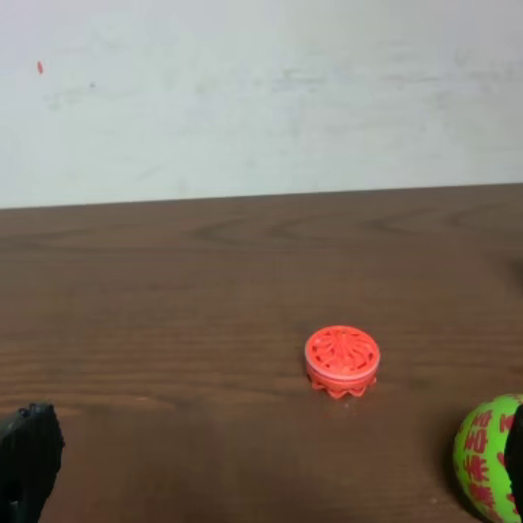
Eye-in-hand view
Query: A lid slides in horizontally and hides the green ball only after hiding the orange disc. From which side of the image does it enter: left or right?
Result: Left
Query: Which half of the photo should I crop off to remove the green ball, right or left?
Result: Right
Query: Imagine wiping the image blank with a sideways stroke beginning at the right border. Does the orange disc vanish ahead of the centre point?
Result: Yes
